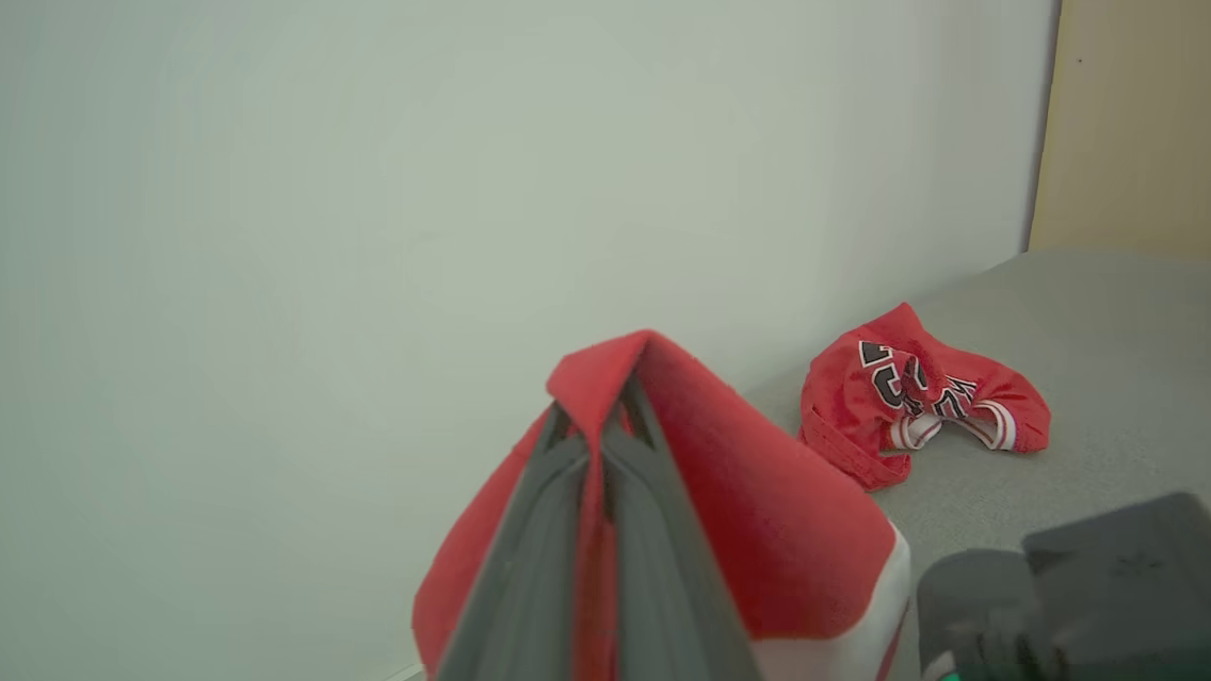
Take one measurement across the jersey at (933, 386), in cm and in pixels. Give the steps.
True size ≈ 22.7 cm
Edge pixels: (801, 418), (1010, 368)
Apparent size = √((1010 - 801)² + (418 - 368)²) = 215 px
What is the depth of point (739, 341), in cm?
85.3
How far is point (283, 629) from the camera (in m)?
0.57
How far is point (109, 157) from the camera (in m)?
0.40
